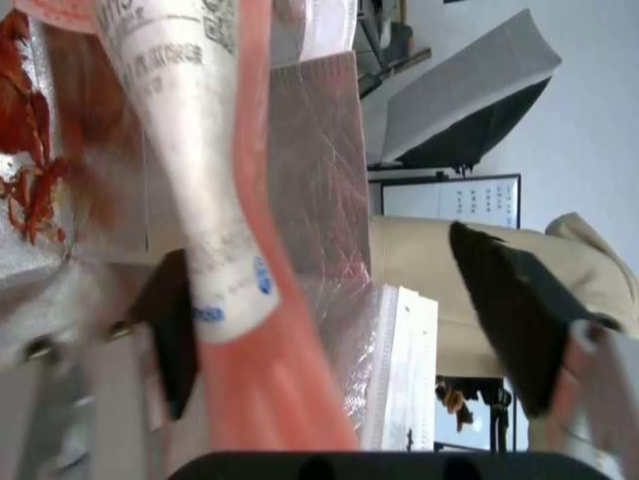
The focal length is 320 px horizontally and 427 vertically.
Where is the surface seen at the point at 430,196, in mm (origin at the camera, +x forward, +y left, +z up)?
(2270, -782, 215)

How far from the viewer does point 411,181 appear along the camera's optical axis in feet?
7.50

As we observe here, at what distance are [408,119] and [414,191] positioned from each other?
31.09 inches

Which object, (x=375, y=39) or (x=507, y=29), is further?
(x=375, y=39)

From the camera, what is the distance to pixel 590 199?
7.707 ft

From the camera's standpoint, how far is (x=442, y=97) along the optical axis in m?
1.45

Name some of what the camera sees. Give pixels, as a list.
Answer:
- tall red cup (247, 281)

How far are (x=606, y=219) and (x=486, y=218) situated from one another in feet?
3.12

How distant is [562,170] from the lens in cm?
236.6

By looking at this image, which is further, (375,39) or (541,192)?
(541,192)

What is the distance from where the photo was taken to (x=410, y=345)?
0.614 feet

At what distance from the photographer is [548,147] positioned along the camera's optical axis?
235.7cm

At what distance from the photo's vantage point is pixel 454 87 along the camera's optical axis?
1427 millimetres

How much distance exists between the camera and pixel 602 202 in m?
2.33

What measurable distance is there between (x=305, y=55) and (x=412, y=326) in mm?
132

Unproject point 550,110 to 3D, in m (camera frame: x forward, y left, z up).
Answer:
(2.349, -1.694, 0.694)

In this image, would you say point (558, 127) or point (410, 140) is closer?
point (410, 140)

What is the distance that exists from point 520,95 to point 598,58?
1653 mm
